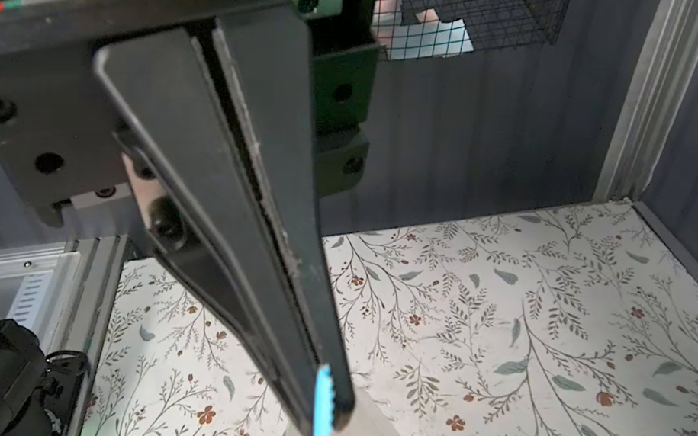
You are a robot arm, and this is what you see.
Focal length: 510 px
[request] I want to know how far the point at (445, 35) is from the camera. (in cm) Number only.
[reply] 48.8
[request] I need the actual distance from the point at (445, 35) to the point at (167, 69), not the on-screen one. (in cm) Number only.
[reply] 42.7
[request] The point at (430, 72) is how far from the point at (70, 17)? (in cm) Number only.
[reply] 58.9
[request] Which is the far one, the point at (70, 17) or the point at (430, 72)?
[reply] point at (430, 72)
